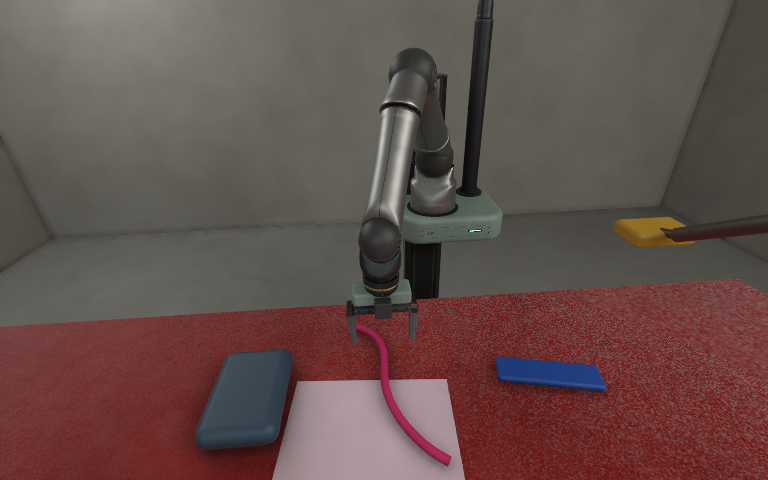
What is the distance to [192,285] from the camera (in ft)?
7.548

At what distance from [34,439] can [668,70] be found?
3727 mm

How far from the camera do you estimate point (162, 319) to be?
913 millimetres

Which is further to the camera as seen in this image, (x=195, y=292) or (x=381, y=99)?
(x=381, y=99)

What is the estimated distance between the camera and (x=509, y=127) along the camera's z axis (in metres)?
2.774

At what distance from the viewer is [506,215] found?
310.5 cm

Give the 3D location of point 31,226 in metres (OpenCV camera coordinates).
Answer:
(-2.659, -0.102, 2.743)

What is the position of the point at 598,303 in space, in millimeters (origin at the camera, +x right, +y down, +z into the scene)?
(547, 162, 926)

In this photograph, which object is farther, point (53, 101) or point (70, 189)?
point (70, 189)

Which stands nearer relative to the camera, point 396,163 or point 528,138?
point 396,163

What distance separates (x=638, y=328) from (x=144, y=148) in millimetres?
3084

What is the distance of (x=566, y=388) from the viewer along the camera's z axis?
27.70 inches

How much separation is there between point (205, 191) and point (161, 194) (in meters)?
0.336

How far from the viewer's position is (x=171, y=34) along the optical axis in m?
2.335

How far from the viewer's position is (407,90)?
0.672m

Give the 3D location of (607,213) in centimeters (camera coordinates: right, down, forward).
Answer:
(190.0, -22.5, 309.1)

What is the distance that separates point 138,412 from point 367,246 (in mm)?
536

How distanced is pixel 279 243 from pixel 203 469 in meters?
2.262

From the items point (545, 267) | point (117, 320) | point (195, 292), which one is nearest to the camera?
point (117, 320)

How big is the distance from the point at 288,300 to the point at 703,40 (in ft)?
11.055

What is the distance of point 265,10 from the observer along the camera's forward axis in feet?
7.581

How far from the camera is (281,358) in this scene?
0.731 meters

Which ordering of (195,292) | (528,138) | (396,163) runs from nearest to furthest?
1. (396,163)
2. (195,292)
3. (528,138)
